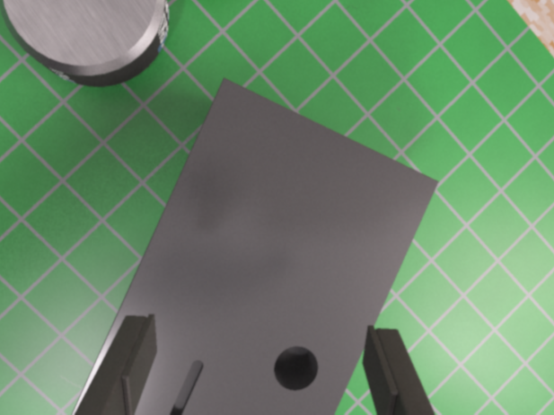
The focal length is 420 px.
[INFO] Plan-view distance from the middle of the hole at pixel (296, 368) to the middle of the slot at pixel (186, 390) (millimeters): 55
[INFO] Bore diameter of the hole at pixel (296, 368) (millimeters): 22
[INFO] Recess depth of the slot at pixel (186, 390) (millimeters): 6
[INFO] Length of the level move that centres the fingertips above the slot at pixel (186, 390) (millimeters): 57
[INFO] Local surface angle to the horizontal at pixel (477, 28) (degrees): 0
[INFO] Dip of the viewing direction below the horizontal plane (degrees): 79
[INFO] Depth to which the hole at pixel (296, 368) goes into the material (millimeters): 20
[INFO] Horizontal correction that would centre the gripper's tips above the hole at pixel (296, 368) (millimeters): 51
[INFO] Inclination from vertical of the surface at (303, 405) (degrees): 90
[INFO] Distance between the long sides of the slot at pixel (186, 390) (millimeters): 6
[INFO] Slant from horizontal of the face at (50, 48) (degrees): 0
